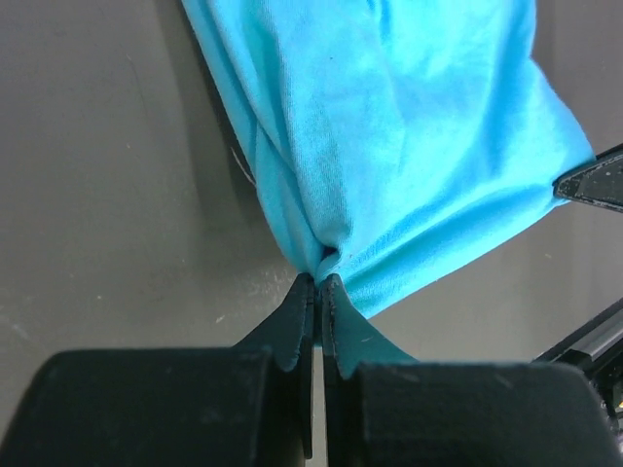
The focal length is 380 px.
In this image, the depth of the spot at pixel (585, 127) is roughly 32.1 cm.
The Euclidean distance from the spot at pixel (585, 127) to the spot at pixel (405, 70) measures 22.8 cm.
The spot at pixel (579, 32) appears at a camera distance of 29.4 cm.
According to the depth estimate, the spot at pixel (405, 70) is 18.8 cm from the camera.
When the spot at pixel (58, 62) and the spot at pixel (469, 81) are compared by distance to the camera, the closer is the spot at pixel (58, 62).
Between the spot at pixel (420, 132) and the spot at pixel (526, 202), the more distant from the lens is the spot at pixel (526, 202).
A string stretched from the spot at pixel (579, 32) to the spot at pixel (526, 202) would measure 18.2 cm.
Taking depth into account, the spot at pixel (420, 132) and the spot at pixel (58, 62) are 14.6 cm apart.
